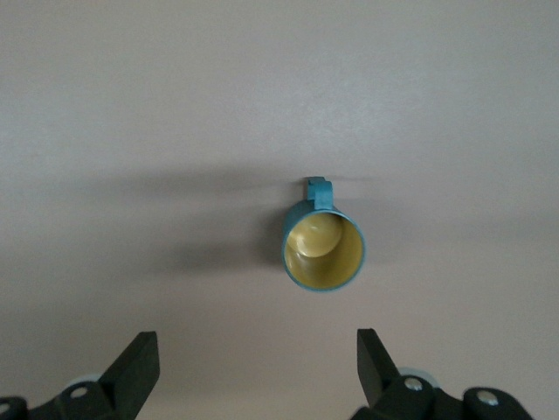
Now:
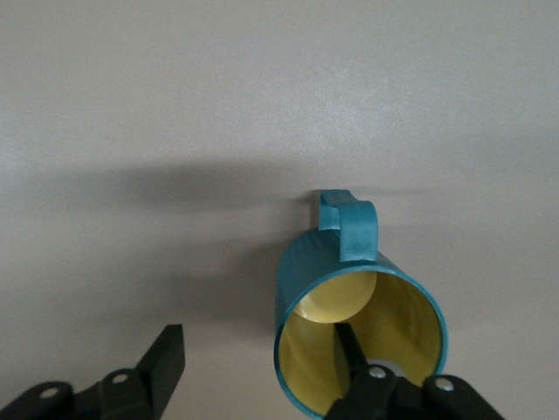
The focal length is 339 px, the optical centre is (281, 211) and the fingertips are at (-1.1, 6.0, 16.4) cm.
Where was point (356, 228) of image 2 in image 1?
[322, 193]
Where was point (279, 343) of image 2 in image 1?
[284, 256]
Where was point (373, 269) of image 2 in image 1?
[329, 211]
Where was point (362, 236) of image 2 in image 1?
[325, 197]
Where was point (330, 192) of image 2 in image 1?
[313, 178]
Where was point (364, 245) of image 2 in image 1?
[326, 201]
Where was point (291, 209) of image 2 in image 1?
[292, 188]
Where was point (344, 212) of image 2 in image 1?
[317, 185]
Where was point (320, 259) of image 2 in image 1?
[306, 210]
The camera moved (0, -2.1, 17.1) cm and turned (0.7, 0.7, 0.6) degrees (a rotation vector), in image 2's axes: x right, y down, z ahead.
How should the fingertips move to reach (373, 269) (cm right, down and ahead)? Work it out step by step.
Match in image 1: (329, 211)
Lens distortion: small
With the camera's turn undone = (329, 211) rotated by (-0.7, -0.7, -0.6) degrees = (325, 215)
Parallax in y = 215 - 269 = -54 px
Pixels from centre = 215 - 211 = 4 px
Depth = (focal length · move down - pixels from centre · move ahead) / parallax = (339 · (-2.1) - 4 · 17.1) / (-54) = (-711.9 - 68.4) / (-54) = -780.3 / (-54) = 14.4 cm
Right of the camera = (x - centre x) · depth / focal length = (373 - 281) · 14.4 / 339 = 3.9 cm
Down from the camera = (y - centre y) · depth / focal length = (269 - 211) · 14.4 / 339 = 2.5 cm
Offset = (right, down, depth) - fingertips = (3.9, 2.5, 14.4) - (-1.1, 6.0, 16.4) = (5.0, -3.5, -2.0) cm
Would the fingertips close on that exact spot? no
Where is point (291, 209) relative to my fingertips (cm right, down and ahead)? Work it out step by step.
Match in image 1: (292, 188)
Lens distortion: small
With the camera's turn undone = (292, 188) rotated by (-0.7, -0.7, -0.6) degrees = (288, 192)
Parallax in y = 192 - 209 = -17 px
Pixels from centre = 192 - 211 = -19 px
Depth = (focal length · move down - pixels from centre · move ahead) / parallax = (339 · (-2.1) - (-19) · 17.1) / (-17) = (-711.9 - (-324.9)) / (-17) = -387 / (-17) = 22.8 cm
Right of the camera = (x - centre x) · depth / focal length = (291 - 281) · 22.8 / 339 = 0.7 cm
Down from the camera = (y - centre y) · depth / focal length = (209 - 211) · 22.8 / 339 = -0.1 cm
Offset = (right, down, depth) - fingertips = (0.7, -0.1, 22.8) - (-1.1, 6.0, 16.4) = (1.8, -6.1, 6.4) cm
Would the fingertips close on that exact spot? no
